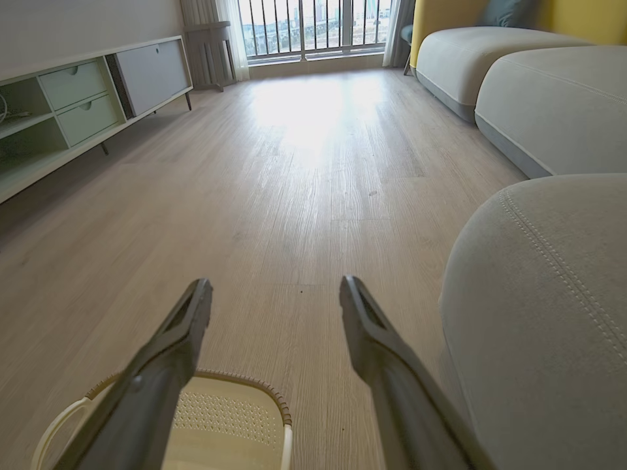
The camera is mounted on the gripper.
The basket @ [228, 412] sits 41 centimeters from the camera.
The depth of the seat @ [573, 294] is 30 centimeters.
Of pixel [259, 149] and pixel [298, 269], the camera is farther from pixel [259, 149].
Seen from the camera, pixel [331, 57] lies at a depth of 333 centimeters.
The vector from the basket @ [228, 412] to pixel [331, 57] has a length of 358 centimeters.
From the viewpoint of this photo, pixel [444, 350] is 64 centimeters away.
